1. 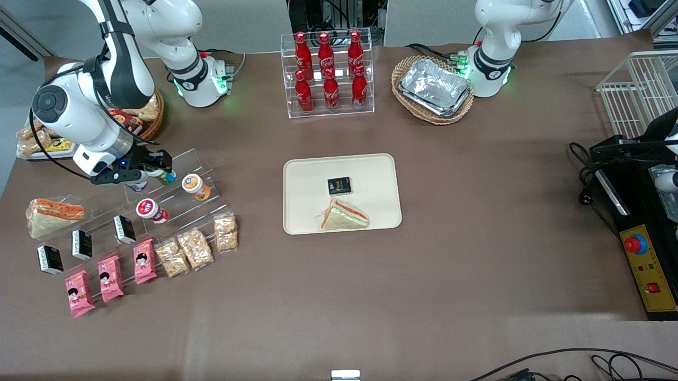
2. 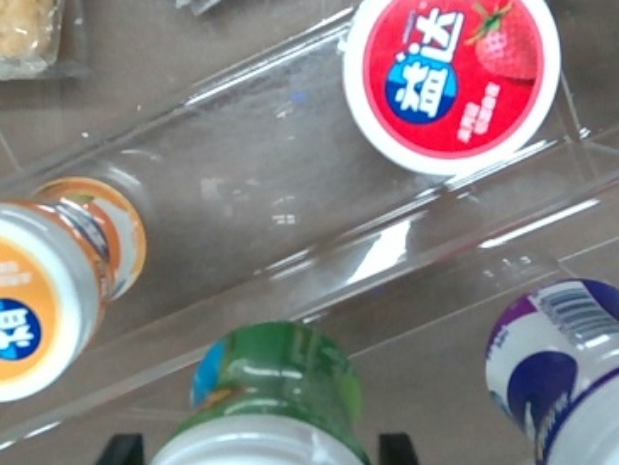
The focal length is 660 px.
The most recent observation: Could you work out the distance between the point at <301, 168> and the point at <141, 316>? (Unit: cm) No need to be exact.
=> 12
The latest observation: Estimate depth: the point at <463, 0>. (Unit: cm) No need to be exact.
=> 16
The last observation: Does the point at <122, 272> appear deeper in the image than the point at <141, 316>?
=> No.
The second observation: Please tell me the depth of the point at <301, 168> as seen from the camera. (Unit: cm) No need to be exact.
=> 34
